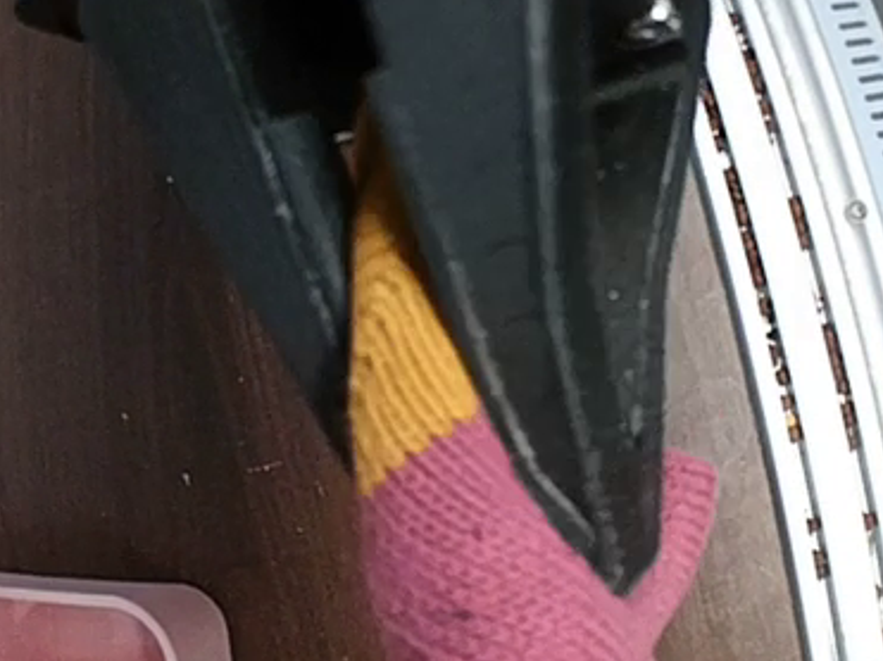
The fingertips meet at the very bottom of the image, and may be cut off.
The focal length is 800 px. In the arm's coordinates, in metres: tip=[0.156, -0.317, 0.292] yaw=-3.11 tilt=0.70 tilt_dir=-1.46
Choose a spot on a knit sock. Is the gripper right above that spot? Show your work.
Knit sock: at (520, 659)
Where the gripper would land: (555, 491)
Gap right in the image ~ 0.002 m
Gap up in the image ~ 0.006 m (measured in the arm's xy plane; from this camera angle, the point appears below the landing spot)
Image right, in the arm's axes = (cos(yaw), sin(yaw)) = (cos(-3.11), sin(-3.11)) = (-1.000, -0.032)
Image up, in the arm's axes = (-sin(yaw), cos(yaw)) = (0.032, -1.000)
Move = gap right * image right + gap up * image up = 0.002 * (-1.000, -0.032) + 0.006 * (0.032, -1.000) = (-0.002, -0.006) m
New position = tip + move = (0.156, -0.317) + (-0.002, -0.006) = (0.154, -0.323) m
Length of the move = sqrt((-0.002)**2 + (-0.006)**2) = 0.006 m
Lined up (within 0.02 m)? 0.006 < 0.02, so yes
